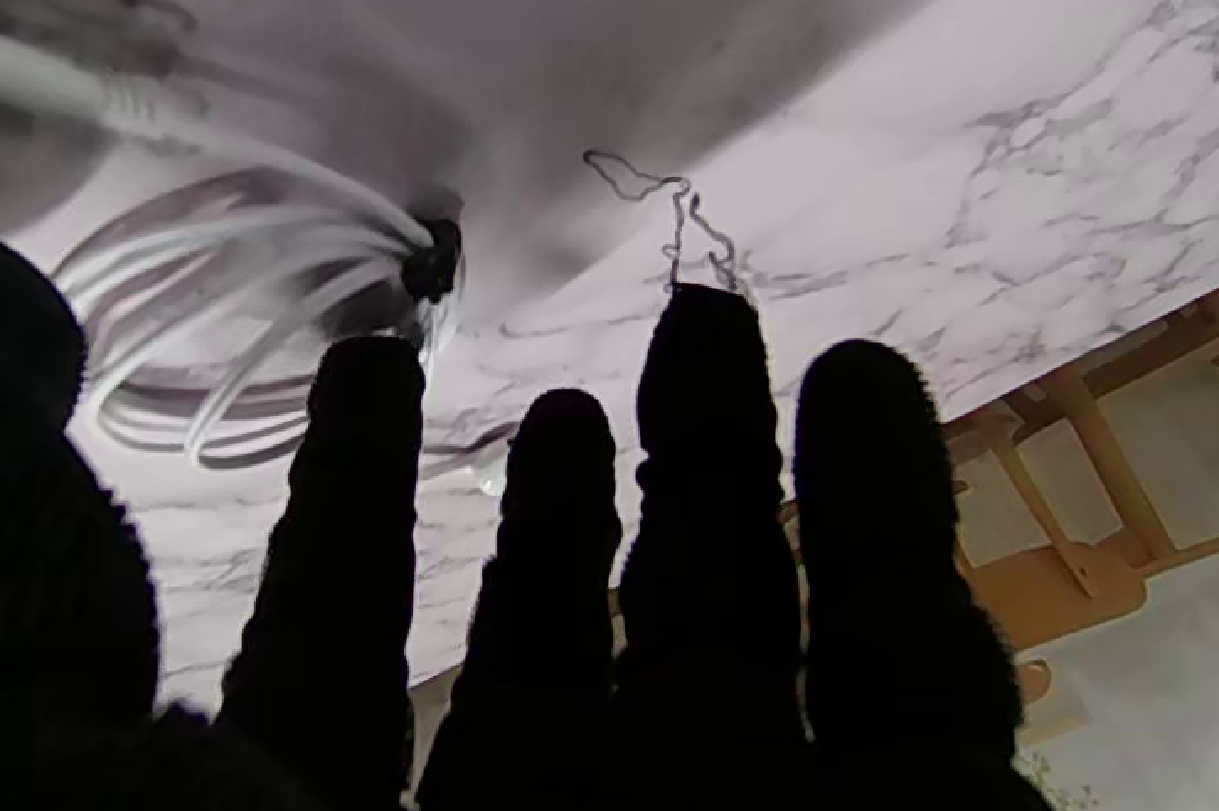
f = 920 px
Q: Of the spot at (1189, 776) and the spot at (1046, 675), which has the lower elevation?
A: the spot at (1046, 675)
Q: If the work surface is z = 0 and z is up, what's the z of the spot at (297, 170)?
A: about 0mm
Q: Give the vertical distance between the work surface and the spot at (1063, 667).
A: about 121mm
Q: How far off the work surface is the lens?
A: about 79mm
